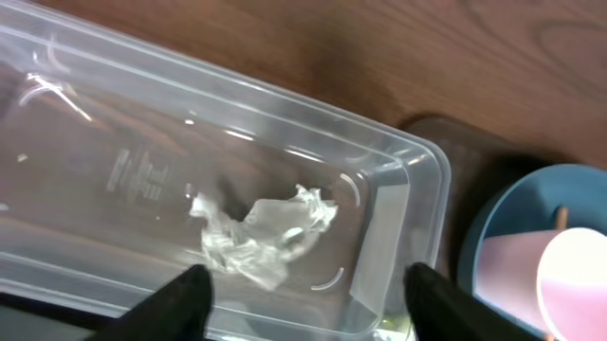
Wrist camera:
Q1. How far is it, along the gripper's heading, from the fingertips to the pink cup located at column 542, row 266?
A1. Approximately 7.9 cm.

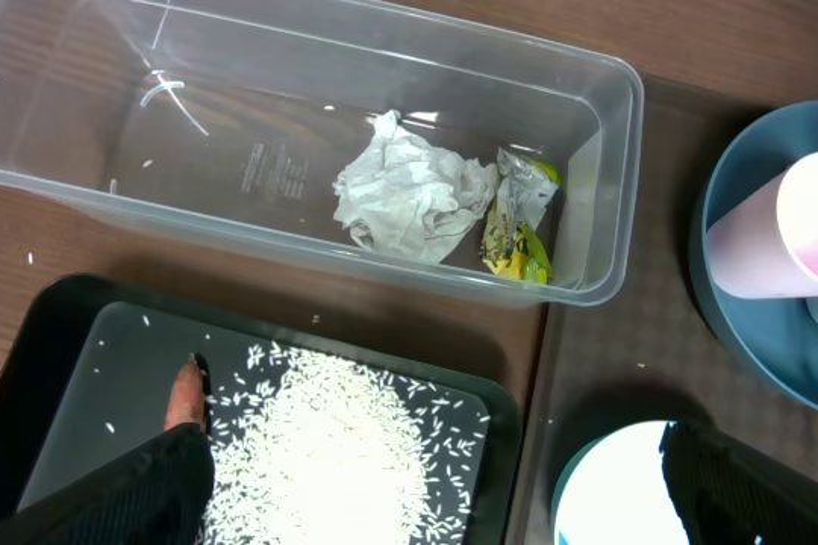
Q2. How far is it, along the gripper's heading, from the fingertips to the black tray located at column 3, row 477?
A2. Approximately 11.4 cm.

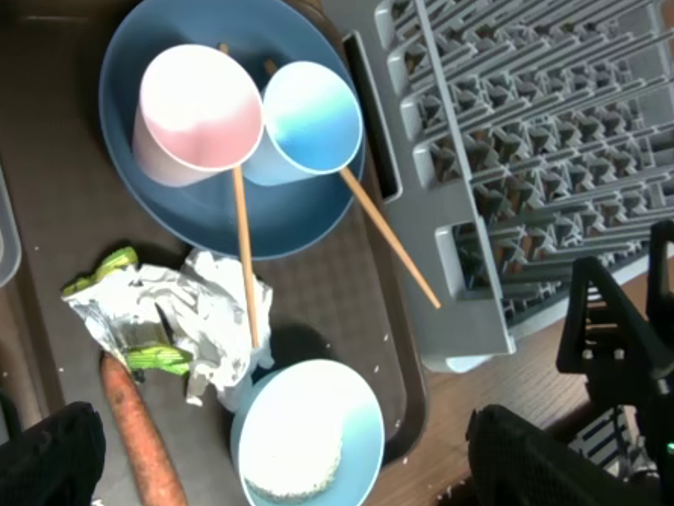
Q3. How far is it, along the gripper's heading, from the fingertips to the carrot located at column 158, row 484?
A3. Approximately 14.8 cm.

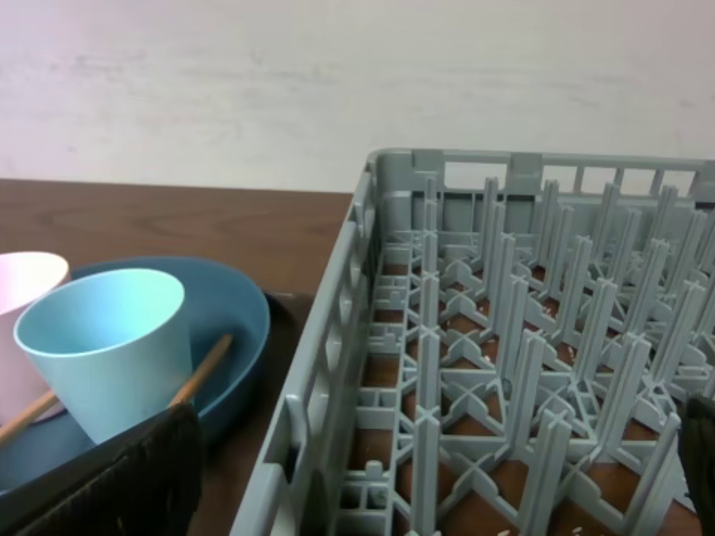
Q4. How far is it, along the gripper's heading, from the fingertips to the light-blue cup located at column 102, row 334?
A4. Approximately 16.6 cm.

